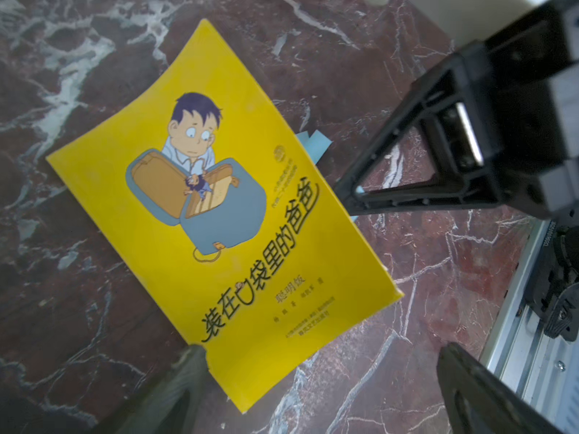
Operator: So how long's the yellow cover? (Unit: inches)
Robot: Approximately 8.3 inches
